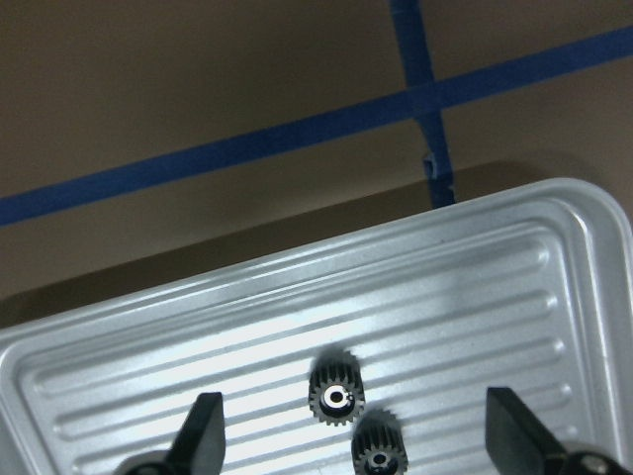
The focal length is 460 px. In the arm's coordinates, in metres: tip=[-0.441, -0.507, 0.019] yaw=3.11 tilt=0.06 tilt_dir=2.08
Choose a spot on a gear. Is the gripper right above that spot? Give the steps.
Gear: at (337, 395)
Going straight down, the gripper lands at: (348, 384)
Offset right in the image ≈ -0.004 m
Offset up in the image ≈ -0.006 m
Image right, in the arm's axes = (cos(yaw), sin(yaw)) = (cos(3.11), sin(3.11)) = (-1.000, 0.032)
Image up, in the arm's axes = (-sin(yaw), cos(yaw)) = (-0.032, -1.000)
Move = offset right × image right + offset up × image up = -0.004 × (-1.000, 0.032) + (-0.006) × (-0.032, -1.000) = (0.004, 0.006) m
New position = tip + move = (-0.441, -0.507) + (0.004, 0.006) = (-0.437, -0.501) m
Distance to move = √(0.004² + 0.006²) = 0.007 m
Lined up (within 0.02 m)? 0.007 < 0.02, so yes
